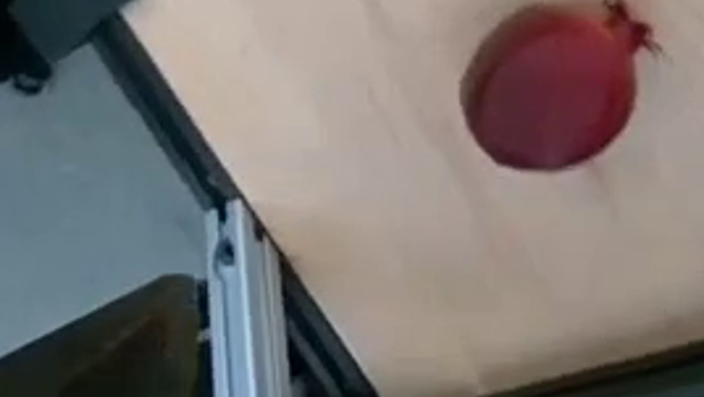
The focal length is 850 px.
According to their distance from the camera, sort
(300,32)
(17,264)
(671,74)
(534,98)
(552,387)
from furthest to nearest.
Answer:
1. (17,264)
2. (552,387)
3. (300,32)
4. (671,74)
5. (534,98)

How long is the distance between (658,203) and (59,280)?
135.0 centimetres

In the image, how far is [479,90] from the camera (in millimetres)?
221

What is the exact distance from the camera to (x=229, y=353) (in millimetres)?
309

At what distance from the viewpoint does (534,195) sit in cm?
26.9

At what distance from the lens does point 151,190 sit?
1.29 metres

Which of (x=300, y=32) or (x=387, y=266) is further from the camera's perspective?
(x=387, y=266)

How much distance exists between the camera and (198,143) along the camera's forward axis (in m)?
0.31

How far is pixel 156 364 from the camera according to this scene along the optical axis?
3.70 inches

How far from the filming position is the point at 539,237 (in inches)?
10.85

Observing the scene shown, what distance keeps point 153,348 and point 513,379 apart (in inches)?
9.26

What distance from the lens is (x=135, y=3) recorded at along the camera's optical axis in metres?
0.29

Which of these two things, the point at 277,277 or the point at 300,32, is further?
the point at 277,277

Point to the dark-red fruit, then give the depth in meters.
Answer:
(552,88), 0.212 meters

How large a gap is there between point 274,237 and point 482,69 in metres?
0.12

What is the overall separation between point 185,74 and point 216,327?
91mm

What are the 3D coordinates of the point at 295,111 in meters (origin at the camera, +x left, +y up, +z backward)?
(0.019, 0.030, -0.288)

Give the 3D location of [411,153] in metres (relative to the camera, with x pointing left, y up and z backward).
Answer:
(-0.020, 0.015, -0.279)
